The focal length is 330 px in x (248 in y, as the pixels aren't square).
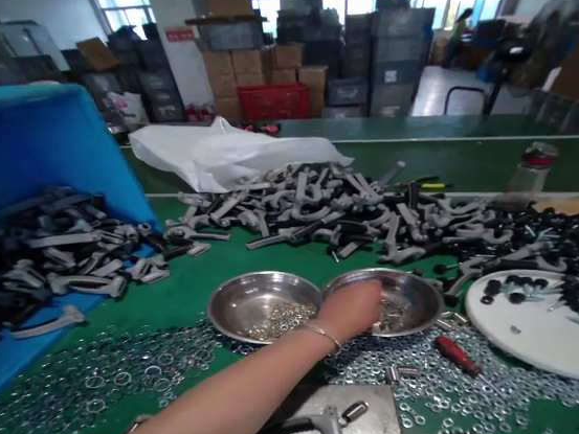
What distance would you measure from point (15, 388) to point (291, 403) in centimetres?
40.3

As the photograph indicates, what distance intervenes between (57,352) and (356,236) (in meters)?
0.62

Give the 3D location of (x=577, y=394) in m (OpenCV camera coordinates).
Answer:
(0.375, 0.300, 0.347)

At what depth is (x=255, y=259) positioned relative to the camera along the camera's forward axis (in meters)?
0.72

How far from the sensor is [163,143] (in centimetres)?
114.0

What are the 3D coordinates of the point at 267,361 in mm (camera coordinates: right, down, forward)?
(-21, 176, 267)

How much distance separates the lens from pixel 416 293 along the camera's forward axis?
0.50m

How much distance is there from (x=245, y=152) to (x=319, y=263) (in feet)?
1.66

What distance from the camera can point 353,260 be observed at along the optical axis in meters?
0.70

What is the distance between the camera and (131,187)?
2.349ft

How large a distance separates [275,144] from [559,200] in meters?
0.80

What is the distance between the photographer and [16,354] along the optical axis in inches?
18.54

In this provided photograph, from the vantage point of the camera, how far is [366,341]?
0.45 metres

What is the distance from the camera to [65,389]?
406mm

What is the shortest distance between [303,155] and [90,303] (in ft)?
2.67

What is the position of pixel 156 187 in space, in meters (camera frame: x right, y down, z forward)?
(-0.514, -0.136, 1.364)

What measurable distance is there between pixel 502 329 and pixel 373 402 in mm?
261

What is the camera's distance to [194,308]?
568mm
